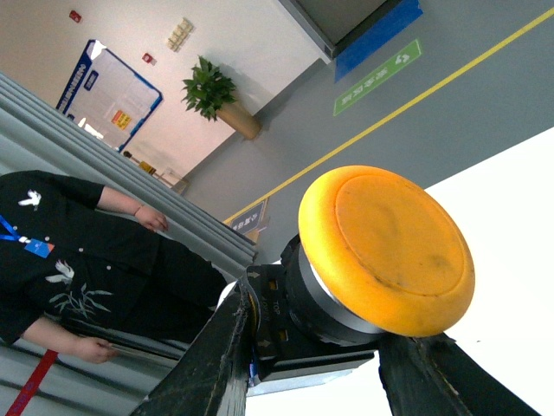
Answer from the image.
Input: What would you say the width of the yellow button is?
Output: 1.6in.
